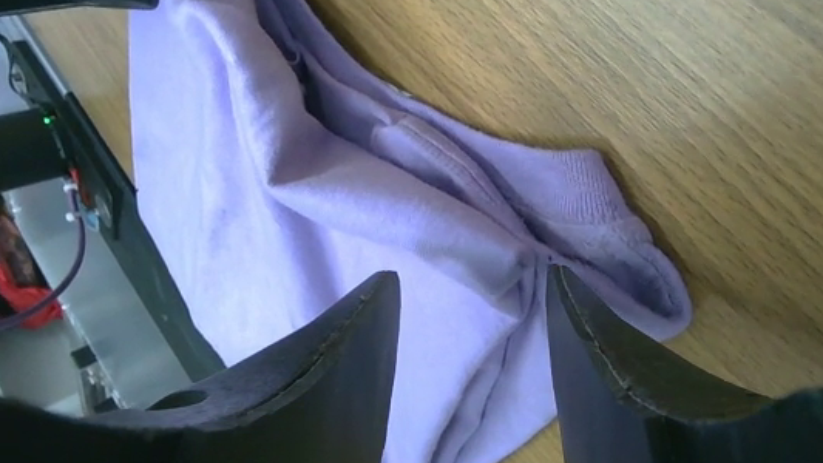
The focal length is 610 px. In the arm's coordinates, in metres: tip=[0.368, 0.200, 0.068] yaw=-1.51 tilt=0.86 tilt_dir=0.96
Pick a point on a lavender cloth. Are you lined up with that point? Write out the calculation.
Lavender cloth: pixel (295, 176)
Going straight down, the gripper lands at: (553, 235)
Gap right in the image ≈ -0.077 m
Gap up in the image ≈ 0.010 m
Image right, in the arm's axes = (cos(yaw), sin(yaw)) = (cos(-1.51), sin(-1.51)) = (0.061, -0.998)
Image up, in the arm's axes = (-sin(yaw), cos(yaw)) = (0.998, 0.061)
Move = gap right × image right + gap up × image up = -0.077 × (0.061, -0.998) + 0.010 × (0.998, 0.061) = (0.005, 0.077) m
Goal = tip + move = (0.368, 0.200) + (0.005, 0.077) = (0.373, 0.277) m
Distance to move = √(0.005² + 0.077²) = 0.077 m
Lined up (within 0.02 m)? 0.077 ≥ 0.02, so no
